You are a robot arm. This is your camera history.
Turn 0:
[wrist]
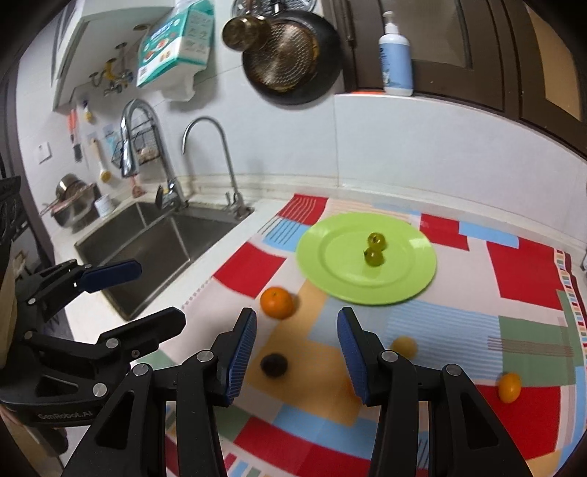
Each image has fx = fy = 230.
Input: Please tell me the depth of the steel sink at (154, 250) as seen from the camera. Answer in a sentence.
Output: In this image, the depth of the steel sink at (154, 250) is roughly 47.4cm.
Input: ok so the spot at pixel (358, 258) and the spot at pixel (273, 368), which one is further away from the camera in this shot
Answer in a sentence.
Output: Of the spot at pixel (358, 258) and the spot at pixel (273, 368), the one sitting further away is the spot at pixel (358, 258).
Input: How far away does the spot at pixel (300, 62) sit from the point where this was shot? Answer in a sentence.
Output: In this image, the depth of the spot at pixel (300, 62) is roughly 30.2cm.
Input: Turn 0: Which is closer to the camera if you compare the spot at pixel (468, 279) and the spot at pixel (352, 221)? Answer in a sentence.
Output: Comparing the spot at pixel (468, 279) and the spot at pixel (352, 221), the smaller distance from the camera belongs to the spot at pixel (468, 279).
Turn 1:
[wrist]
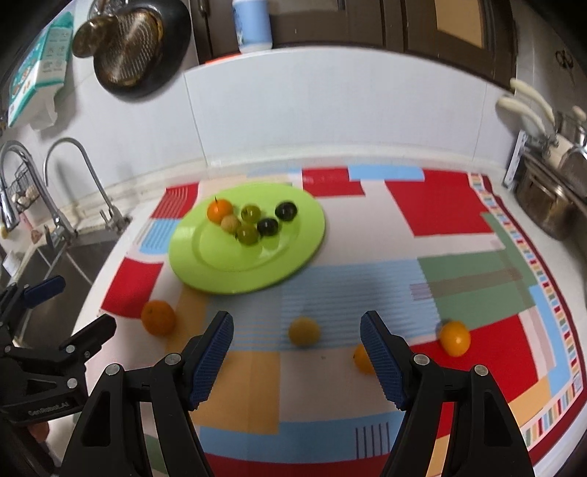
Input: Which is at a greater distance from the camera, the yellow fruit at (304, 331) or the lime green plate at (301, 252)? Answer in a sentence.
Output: Of the yellow fruit at (304, 331) and the lime green plate at (301, 252), the more remote from the camera is the lime green plate.
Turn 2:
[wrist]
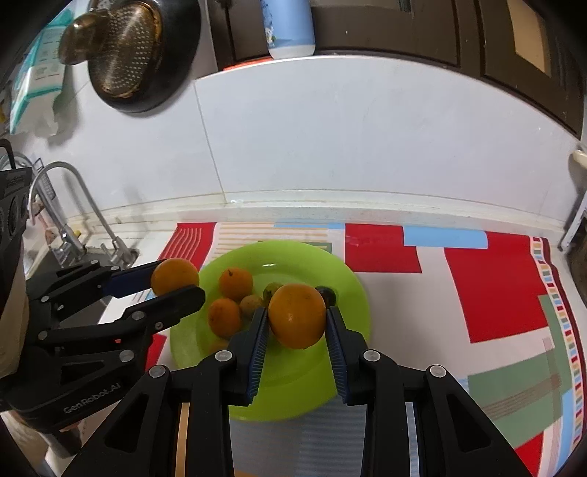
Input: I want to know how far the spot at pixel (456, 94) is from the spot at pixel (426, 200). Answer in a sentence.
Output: The actual distance between the spot at pixel (456, 94) and the spot at pixel (426, 200) is close to 16.3cm.
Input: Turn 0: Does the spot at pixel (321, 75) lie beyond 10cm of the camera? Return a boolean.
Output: True
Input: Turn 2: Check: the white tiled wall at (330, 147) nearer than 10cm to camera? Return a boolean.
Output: False
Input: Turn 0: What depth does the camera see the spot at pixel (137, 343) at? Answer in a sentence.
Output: The range from the camera to the spot at pixel (137, 343) is 8.6cm.
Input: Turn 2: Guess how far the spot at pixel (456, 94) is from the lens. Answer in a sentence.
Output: The estimated depth of the spot at pixel (456, 94) from the camera is 16.8cm.
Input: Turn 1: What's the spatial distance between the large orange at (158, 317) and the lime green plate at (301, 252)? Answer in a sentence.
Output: The actual distance between the large orange at (158, 317) and the lime green plate at (301, 252) is close to 17.2cm.
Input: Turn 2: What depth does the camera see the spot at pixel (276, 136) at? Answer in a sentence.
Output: The spot at pixel (276, 136) lies at roughly 26.0cm from the camera.
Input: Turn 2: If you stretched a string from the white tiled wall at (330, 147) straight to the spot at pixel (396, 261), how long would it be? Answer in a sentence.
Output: Between the white tiled wall at (330, 147) and the spot at pixel (396, 261), the distance is 17.0cm.
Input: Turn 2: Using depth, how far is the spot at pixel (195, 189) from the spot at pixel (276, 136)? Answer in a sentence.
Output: The straight-line distance between the spot at pixel (195, 189) and the spot at pixel (276, 136) is 16.6cm.
